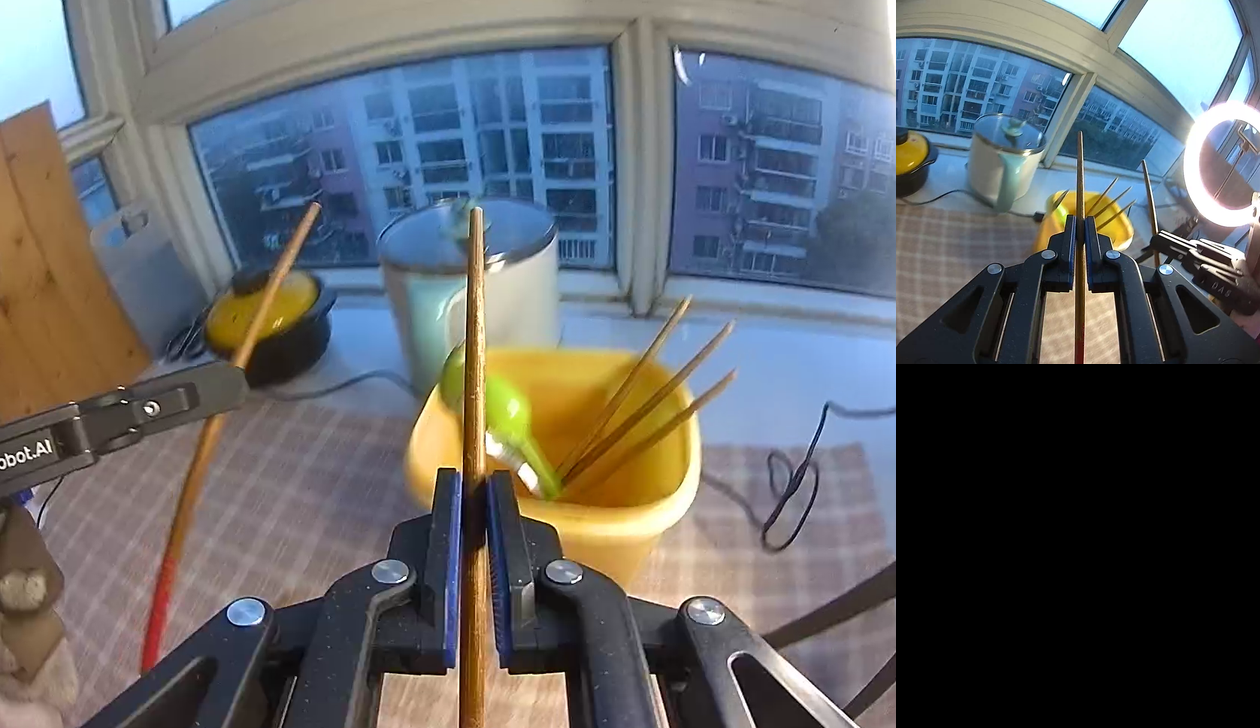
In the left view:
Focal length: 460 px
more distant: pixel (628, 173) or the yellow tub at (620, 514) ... Pixel (628, 173).
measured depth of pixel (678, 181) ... 17.8 inches.
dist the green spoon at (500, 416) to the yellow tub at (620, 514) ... 4.3 inches.
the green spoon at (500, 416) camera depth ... 10.8 inches.
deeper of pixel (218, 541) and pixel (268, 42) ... Pixel (268, 42).
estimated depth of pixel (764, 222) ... 17.5 inches.
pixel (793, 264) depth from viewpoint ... 18.1 inches.
